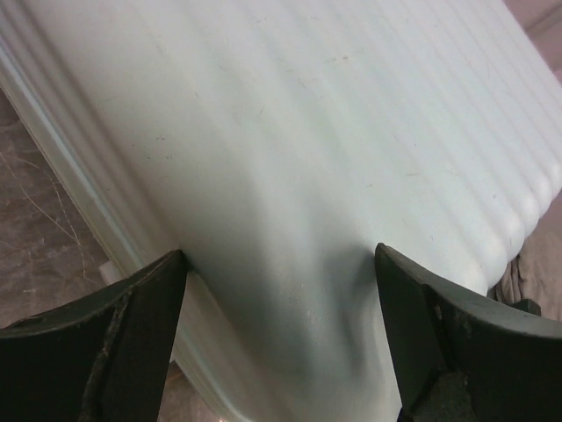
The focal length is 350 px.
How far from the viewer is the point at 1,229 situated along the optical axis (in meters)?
0.293

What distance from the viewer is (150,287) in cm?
10.6

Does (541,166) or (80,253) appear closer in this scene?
(541,166)

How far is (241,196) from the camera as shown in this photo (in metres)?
0.133

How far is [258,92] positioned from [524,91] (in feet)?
0.776

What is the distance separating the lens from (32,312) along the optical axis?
0.287 meters

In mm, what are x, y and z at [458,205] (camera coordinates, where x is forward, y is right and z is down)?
(186, 94, -4)

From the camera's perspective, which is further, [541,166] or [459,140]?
[541,166]

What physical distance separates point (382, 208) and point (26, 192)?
319 millimetres

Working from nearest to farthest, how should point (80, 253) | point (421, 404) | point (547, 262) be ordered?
point (421, 404) < point (80, 253) < point (547, 262)

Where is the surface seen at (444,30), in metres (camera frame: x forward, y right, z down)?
(0.242, 0.113, -0.129)

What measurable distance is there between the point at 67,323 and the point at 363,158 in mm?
134

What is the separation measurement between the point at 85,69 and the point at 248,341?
0.405 feet

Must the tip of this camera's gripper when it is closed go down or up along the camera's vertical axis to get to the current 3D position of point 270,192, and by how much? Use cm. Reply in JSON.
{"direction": "up", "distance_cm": 2.7}

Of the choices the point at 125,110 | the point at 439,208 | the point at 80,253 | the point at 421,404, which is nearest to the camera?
the point at 421,404

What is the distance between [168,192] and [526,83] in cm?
29.4

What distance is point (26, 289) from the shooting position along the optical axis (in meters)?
0.289

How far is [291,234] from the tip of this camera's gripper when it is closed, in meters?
0.016

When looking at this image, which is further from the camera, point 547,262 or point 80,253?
point 547,262

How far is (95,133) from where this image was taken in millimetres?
137

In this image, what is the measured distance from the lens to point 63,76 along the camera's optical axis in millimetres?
136

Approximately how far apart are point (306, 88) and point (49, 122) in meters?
0.115

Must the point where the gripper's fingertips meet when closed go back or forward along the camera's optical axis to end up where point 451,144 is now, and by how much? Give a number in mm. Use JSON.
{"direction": "forward", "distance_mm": 51}

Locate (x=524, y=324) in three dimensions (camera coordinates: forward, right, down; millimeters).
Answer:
(67, 47, 22)

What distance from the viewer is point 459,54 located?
0.788 feet

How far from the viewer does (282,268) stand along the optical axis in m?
0.133

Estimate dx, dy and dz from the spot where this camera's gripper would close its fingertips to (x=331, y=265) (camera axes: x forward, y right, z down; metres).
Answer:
(-0.008, 0.020, 0.003)
